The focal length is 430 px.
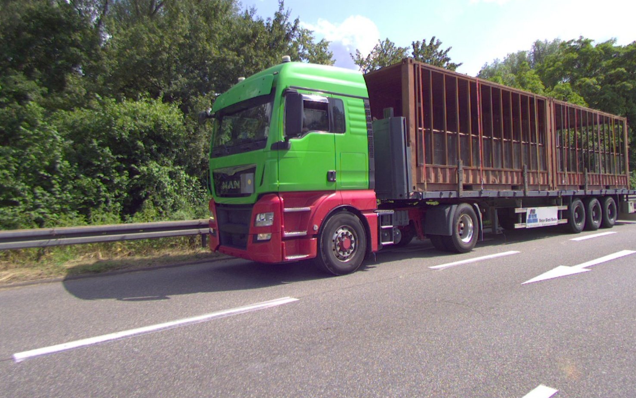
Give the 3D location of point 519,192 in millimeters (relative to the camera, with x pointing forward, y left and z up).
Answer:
(10696, -5050, 156)

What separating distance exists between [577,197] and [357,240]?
9.04 meters

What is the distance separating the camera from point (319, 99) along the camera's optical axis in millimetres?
7505

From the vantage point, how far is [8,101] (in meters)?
17.6

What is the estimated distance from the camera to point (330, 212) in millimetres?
7007

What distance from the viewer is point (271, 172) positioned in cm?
648

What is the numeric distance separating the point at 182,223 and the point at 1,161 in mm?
5058

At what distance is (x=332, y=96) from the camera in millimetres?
7130

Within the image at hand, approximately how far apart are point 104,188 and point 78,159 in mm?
1251

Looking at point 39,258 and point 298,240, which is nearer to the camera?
point 298,240

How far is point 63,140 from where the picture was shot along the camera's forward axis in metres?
12.0

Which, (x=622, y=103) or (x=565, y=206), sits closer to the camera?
(x=565, y=206)

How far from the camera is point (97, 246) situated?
875cm

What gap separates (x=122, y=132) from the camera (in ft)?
39.3

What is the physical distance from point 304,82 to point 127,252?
5.22 metres

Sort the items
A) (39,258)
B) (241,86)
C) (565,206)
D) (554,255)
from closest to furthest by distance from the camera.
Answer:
1. (241,86)
2. (39,258)
3. (554,255)
4. (565,206)

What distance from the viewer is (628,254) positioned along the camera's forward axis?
28.4 ft

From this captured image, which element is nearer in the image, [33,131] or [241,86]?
[241,86]

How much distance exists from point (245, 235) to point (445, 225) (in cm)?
438

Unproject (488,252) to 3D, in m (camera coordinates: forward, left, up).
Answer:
(9.27, -3.68, -1.10)

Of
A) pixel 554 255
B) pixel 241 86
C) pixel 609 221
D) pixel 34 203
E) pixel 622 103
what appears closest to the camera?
pixel 241 86

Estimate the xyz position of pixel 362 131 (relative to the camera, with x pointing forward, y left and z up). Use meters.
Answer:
(7.50, -0.78, 1.16)

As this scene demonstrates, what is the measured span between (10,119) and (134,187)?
8.12m
